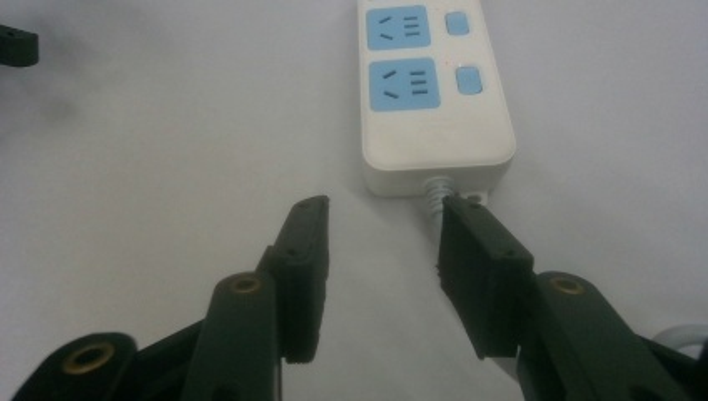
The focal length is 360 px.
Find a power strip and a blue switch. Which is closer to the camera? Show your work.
Power strip: pixel (436, 121), depth ≈ 17.3 cm
Blue switch: pixel (456, 19), depth ≈ 20.2 cm
Compare the depths: 17.3 < 20.2
Closer to the camera: power strip
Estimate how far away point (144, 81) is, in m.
0.240
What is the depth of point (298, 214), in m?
0.093
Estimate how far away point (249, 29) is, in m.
0.255
